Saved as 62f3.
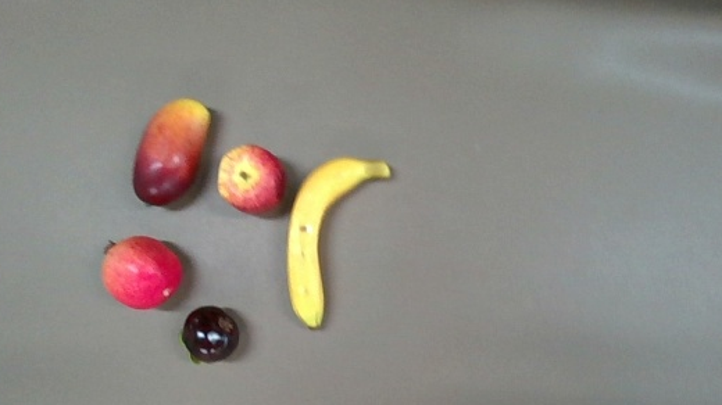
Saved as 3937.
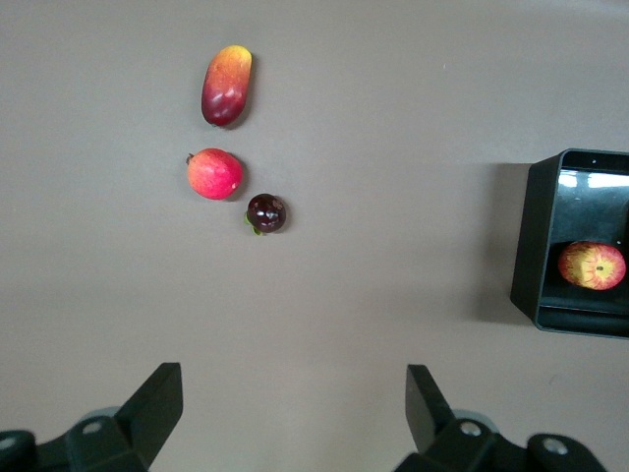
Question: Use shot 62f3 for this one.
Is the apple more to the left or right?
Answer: left

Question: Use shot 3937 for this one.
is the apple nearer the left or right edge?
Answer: right

